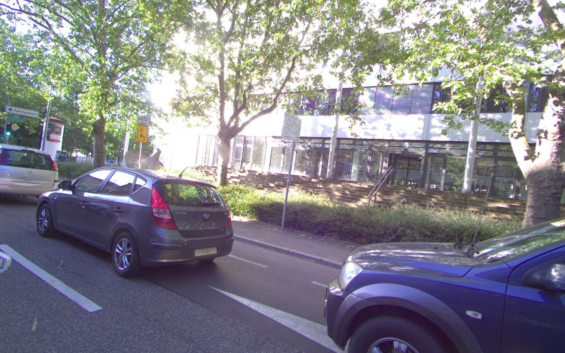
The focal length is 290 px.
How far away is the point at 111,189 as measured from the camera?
15.8 feet

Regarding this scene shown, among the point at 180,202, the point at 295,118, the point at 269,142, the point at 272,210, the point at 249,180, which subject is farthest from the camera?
the point at 269,142

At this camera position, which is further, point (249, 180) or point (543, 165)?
point (249, 180)

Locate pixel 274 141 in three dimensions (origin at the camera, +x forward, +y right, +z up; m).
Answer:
(26.08, -0.78, 3.67)

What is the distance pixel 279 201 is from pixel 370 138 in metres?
12.9

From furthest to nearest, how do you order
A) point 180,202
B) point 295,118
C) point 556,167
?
point 295,118
point 556,167
point 180,202

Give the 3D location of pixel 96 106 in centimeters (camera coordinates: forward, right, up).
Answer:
(1480, -952, 383)

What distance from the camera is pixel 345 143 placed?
89.1 feet

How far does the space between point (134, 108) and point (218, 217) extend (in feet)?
57.0

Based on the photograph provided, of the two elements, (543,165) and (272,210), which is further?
(272,210)

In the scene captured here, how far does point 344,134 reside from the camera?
871 inches

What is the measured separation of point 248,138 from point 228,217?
2362cm

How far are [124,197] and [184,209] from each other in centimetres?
91

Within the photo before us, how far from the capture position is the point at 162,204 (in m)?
4.12

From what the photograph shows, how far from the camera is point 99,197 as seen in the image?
4539 millimetres

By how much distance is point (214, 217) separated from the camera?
4.56 m

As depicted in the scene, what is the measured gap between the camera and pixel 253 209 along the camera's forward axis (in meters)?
10.2

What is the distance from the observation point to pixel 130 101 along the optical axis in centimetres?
1822

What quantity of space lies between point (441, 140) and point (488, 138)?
248cm

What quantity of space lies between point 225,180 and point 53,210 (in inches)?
274

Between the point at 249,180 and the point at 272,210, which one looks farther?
the point at 249,180

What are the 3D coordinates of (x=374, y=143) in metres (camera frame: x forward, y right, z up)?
(25.50, 7.98, 3.49)

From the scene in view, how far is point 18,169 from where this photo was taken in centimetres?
798
